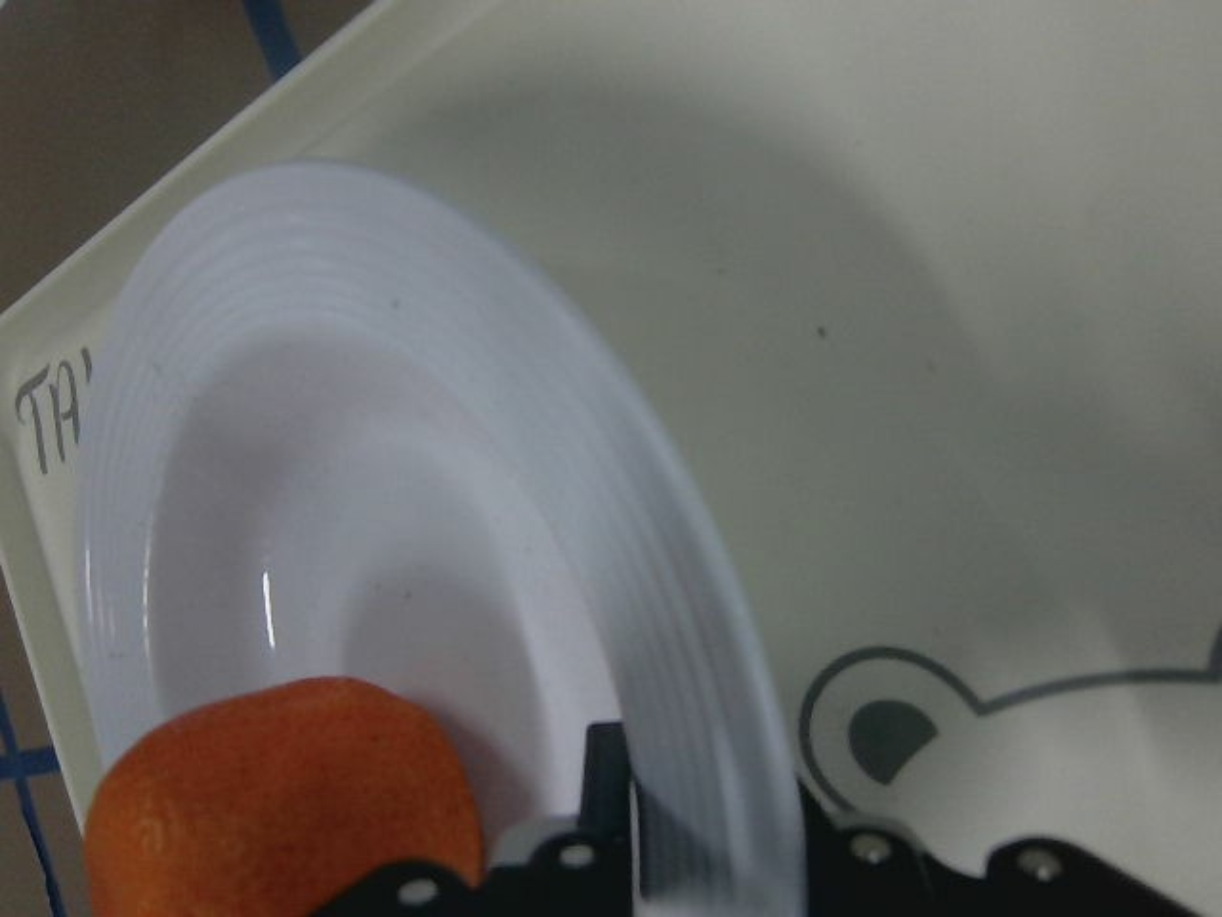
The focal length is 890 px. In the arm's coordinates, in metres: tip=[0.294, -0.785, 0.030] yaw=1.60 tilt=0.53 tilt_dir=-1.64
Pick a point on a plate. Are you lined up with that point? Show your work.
Plate: at (371, 459)
Spot straight below the gripper: (728, 737)
Error right in the picture ≈ -0.088 m
Error up in the picture ≈ 0.056 m
Picture right, in the arm's axes = (cos(yaw), sin(yaw)) = (cos(1.60), sin(1.60)) = (-0.029, 1.000)
Picture up, in the arm's axes = (-sin(yaw), cos(yaw)) = (-1.000, -0.029)
Move = error right × picture right + error up × picture up = -0.088 × (-0.029, 1.000) + 0.056 × (-1.000, -0.029) = (-0.053, -0.090) m
Goal = tip + move = (0.294, -0.785) + (-0.053, -0.090) = (0.241, -0.875) m
Distance to move = √((-0.053)² + (-0.090)²) = 0.104 m
Lined up (within 0.02 m)? 0.104 ≥ 0.02, so no
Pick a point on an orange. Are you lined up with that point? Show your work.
Orange: at (256, 803)
Spot straight below the gripper: (728, 737)
Error right in the picture ≈ -0.072 m
Error up in the picture ≈ -0.006 m
Picture right, in the arm's axes = (cos(yaw), sin(yaw)) = (cos(1.60), sin(1.60)) = (-0.029, 1.000)
Picture up, in the arm's axes = (-sin(yaw), cos(yaw)) = (-1.000, -0.029)
Move = error right × picture right + error up × picture up = -0.072 × (-0.029, 1.000) + (-0.006) × (-1.000, -0.029) = (0.008, -0.072) m
Goal = tip + move = (0.294, -0.785) + (0.008, -0.072) = (0.302, -0.857) m
Distance to move = √(0.008² + (-0.072)²) = 0.072 m
Lined up (within 0.02 m)? 0.072 ≥ 0.02, so no
